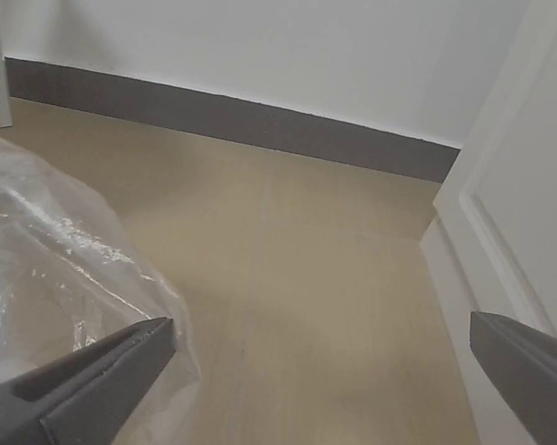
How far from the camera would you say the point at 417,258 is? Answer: 19.3 inches
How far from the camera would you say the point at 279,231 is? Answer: 19.0 inches
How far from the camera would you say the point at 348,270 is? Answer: 17.8 inches
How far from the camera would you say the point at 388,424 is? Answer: 12.0 inches
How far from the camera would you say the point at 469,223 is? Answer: 14.0 inches
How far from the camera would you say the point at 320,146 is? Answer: 24.7 inches
